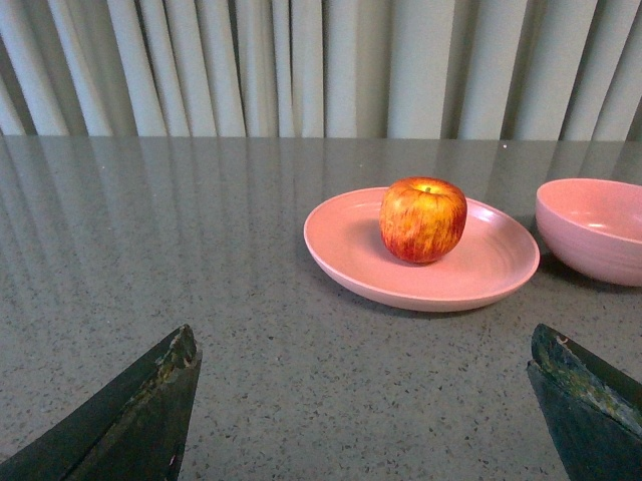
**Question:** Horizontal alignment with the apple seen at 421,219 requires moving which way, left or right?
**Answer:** Right, as far as I can tell.

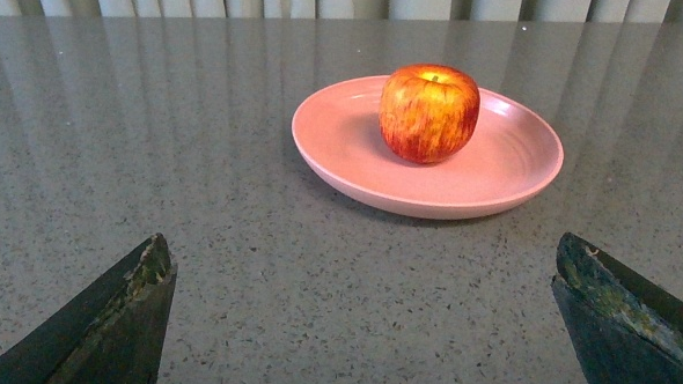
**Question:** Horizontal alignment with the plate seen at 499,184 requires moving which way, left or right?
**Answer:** Right, as far as I can tell.

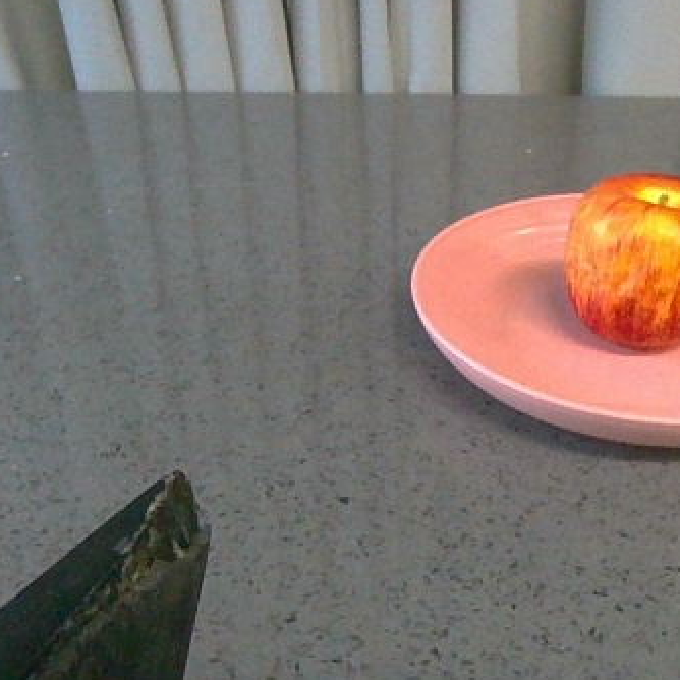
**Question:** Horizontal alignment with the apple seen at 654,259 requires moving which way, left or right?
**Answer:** Right, as far as I can tell.

